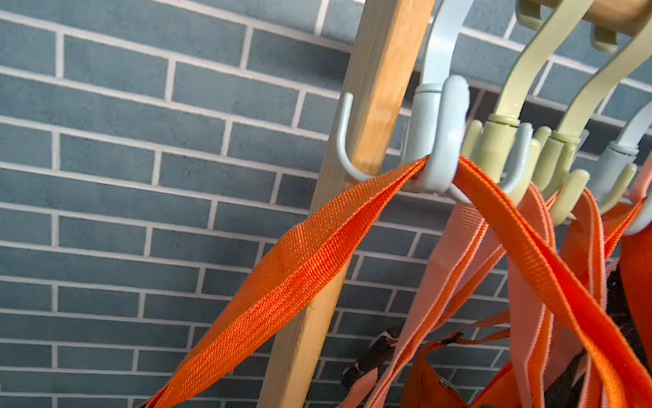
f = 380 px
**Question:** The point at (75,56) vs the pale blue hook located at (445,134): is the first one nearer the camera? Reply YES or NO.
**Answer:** NO.

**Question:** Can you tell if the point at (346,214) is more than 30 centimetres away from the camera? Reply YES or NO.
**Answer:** NO.

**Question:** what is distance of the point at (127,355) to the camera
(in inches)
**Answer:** Around 17.6 inches.

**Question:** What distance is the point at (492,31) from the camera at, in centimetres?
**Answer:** Around 39.8 centimetres.

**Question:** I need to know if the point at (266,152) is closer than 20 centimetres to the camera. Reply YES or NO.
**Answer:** NO.

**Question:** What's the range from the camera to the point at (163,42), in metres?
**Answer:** Around 0.316 metres.

